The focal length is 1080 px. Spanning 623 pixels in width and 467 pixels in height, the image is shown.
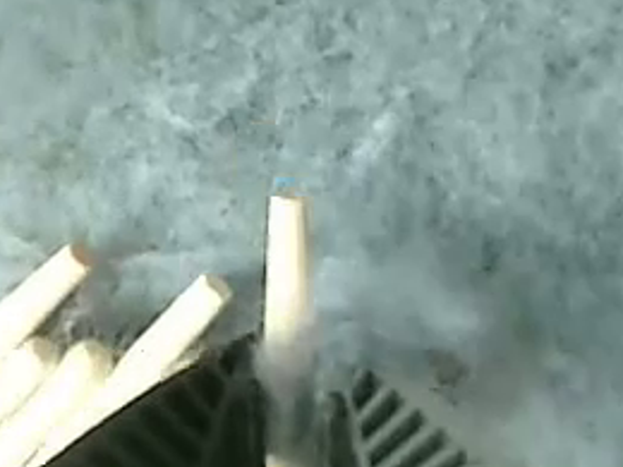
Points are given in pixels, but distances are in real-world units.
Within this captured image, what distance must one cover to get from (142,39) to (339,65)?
2.1cm

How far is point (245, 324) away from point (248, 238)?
0.011m

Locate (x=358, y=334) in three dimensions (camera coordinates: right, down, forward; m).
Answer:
(0.006, 0.012, 0.129)

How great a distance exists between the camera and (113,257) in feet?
0.414

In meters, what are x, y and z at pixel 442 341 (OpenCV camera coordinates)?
(0.016, 0.013, 0.129)

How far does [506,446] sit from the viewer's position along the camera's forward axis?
0.135 metres

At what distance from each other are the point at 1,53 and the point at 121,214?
0.072ft

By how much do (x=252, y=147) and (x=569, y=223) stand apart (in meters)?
0.036

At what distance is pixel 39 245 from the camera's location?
0.126m

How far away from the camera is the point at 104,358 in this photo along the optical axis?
5.12 inches

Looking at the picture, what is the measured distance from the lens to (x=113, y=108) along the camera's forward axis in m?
0.117

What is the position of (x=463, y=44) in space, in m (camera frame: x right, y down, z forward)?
(0.016, -0.020, 0.112)

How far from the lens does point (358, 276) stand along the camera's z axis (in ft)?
0.411

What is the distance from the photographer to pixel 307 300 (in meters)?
0.126

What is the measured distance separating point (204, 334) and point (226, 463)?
0.019 metres

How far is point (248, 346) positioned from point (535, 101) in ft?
0.144

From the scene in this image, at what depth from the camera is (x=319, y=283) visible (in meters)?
0.126

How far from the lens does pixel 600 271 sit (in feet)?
0.404
